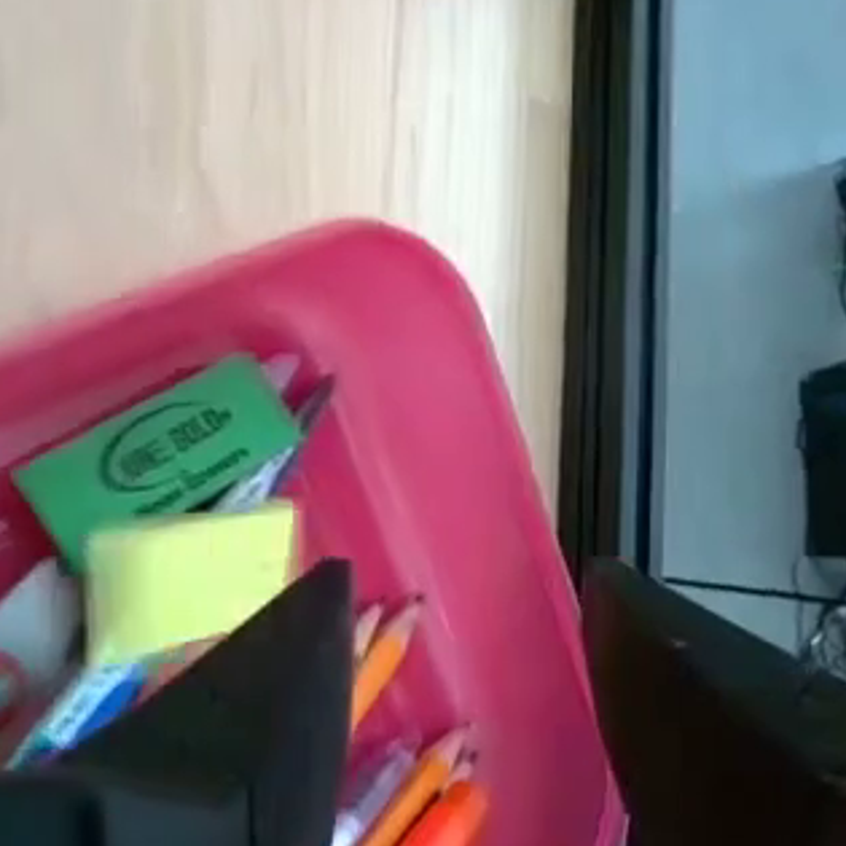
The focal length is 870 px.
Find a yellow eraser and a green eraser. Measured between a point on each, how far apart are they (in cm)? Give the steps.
Yellow eraser: pixel (183, 573), depth ≈ 13.6 cm
Green eraser: pixel (159, 455), depth ≈ 14.3 cm
Gap across the image ≈ 1.9 cm
Depth gap = 14.3 − 13.6 = 0.7 cm
Straight-line distance = √(gap across the image² + depth gap²) = √(1.9² + 0.7²) = 2.0 cm
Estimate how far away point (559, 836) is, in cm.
17.7
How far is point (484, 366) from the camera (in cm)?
15.6
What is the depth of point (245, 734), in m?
0.063
